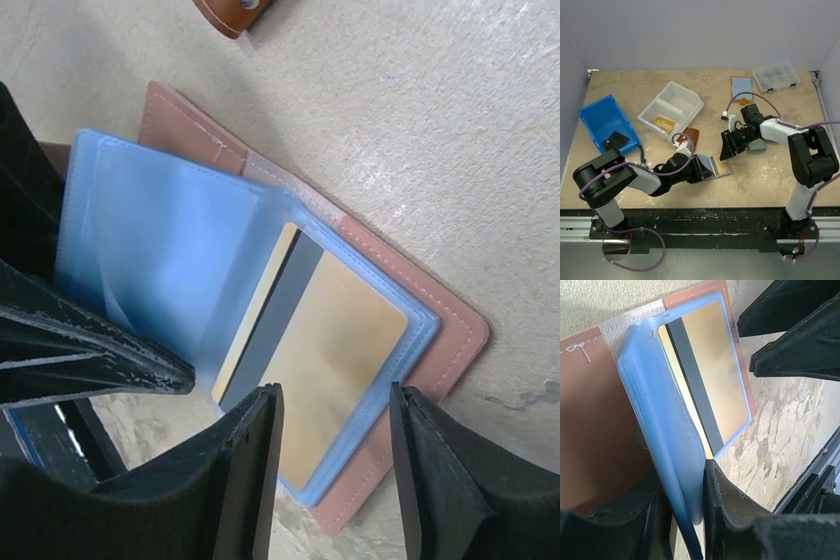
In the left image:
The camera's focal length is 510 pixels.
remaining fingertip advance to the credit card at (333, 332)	3.0 centimetres.
